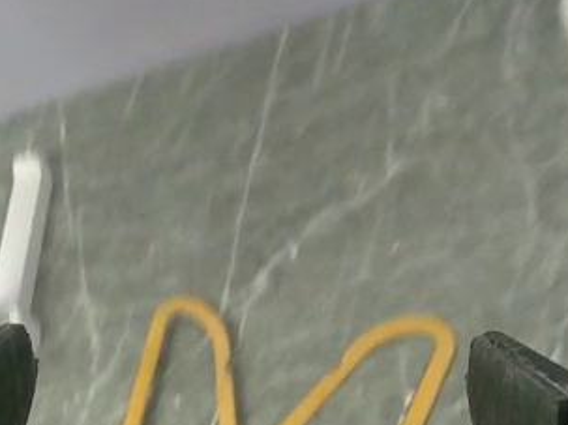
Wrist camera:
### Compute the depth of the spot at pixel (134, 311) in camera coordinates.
57.9cm

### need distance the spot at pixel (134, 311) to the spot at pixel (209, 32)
29.5cm

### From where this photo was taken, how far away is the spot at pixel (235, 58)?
71.2cm

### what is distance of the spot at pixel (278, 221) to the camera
58.7cm

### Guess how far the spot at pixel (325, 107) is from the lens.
64.0cm

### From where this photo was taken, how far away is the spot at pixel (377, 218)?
55.9cm

